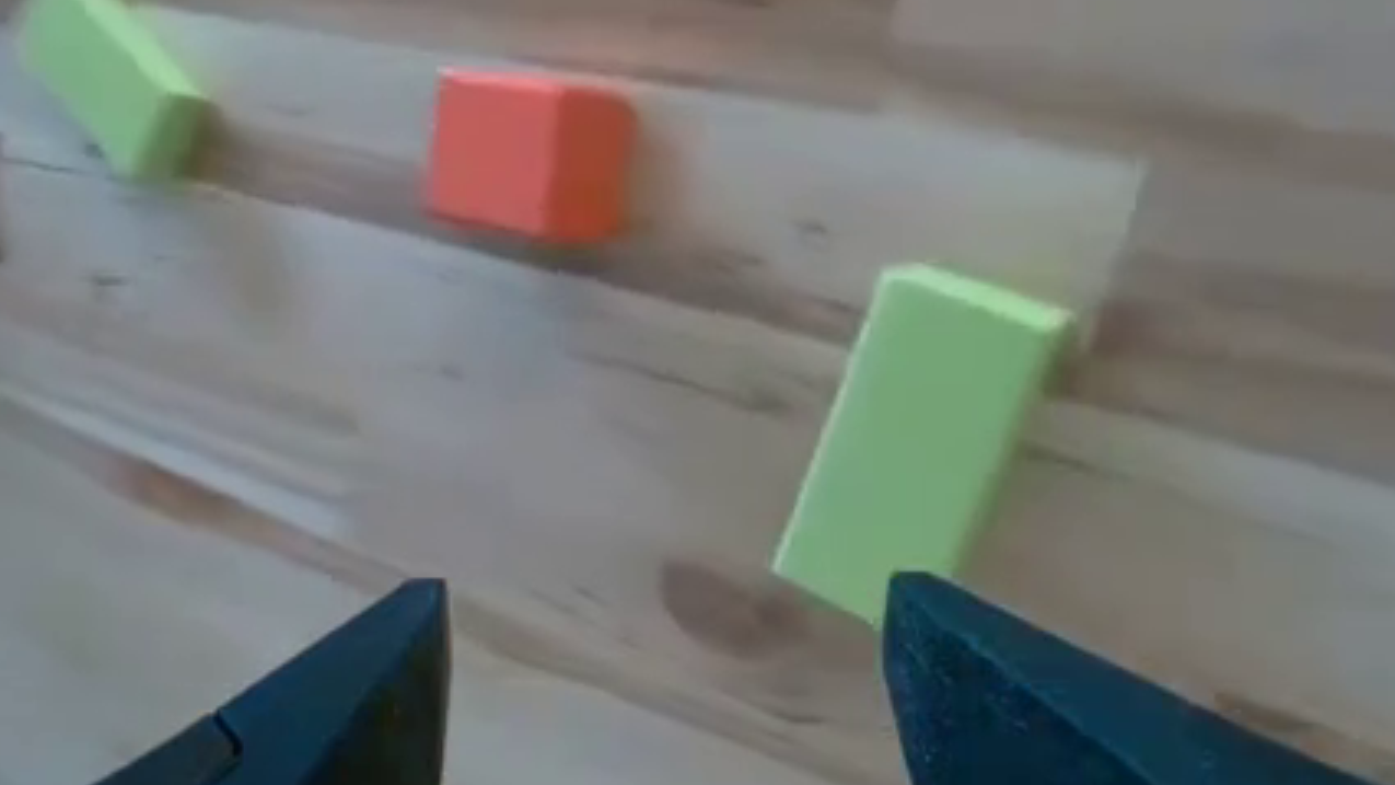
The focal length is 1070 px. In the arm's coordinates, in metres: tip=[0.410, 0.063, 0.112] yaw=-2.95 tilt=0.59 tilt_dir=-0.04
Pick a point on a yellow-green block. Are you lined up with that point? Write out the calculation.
Yellow-green block: at (956, 349)
Where the gripper would land: (924, 444)
Error right in the image: about 0.004 m
Error up in the image: about 0.016 m
Image right, in the arm's axes = (cos(yaw), sin(yaw)) = (cos(-2.95), sin(-2.95)) = (-0.982, -0.190)
Image up, in the arm's axes = (-sin(yaw), cos(yaw)) = (0.190, -0.982)
Move = error right * image right + error up * image up = 0.004 * (-0.982, -0.190) + 0.016 * (0.190, -0.982) = (-0.001, -0.016) m
Target = tip + move = (0.410, 0.063) + (-0.001, -0.016) = (0.409, 0.047) m
Distance to move = sqrt((-0.001)^2 + (-0.016)^2) = 0.016 m
Lined up (within 0.02 m)? 0.016 < 0.02, so yes
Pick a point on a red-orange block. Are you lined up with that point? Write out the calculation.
Red-orange block: at (533, 133)
Where the gripper would land: (924, 444)
Error right in the image: about -0.078 m
Error up in the image: about 0.053 m
Image right, in the arm's axes = (cos(yaw), sin(yaw)) = (cos(-2.95), sin(-2.95)) = (-0.982, -0.190)
Image up, in the arm's axes = (-sin(yaw), cos(yaw)) = (0.190, -0.982)
Move = error right * image right + error up * image up = -0.078 * (-0.982, -0.190) + 0.053 * (0.190, -0.982) = (0.087, -0.037) m
Target = tip + move = (0.410, 0.063) + (0.087, -0.037) = (0.497, 0.026) m
Distance to move = sqrt(0.087^2 + (-0.037)^2) = 0.095 m
Lined up (within 0.02 m)? 0.095 >= 0.02, so no
